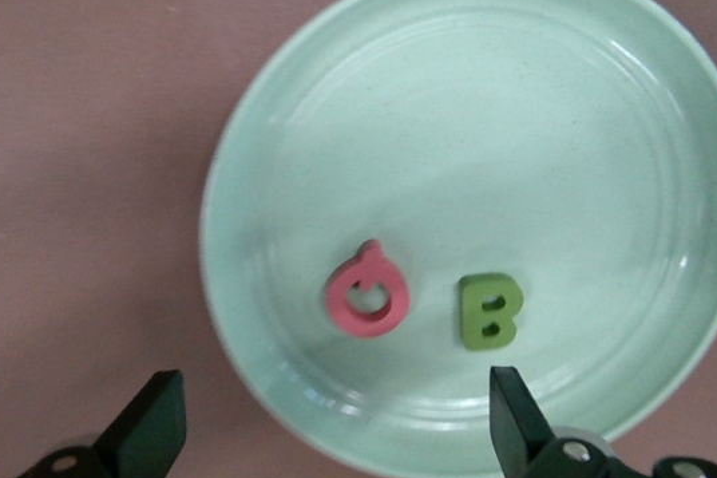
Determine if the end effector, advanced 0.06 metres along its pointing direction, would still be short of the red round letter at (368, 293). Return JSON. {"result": false}
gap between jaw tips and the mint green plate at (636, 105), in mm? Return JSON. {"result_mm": 146}
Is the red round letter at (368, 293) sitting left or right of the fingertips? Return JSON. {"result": "right"}
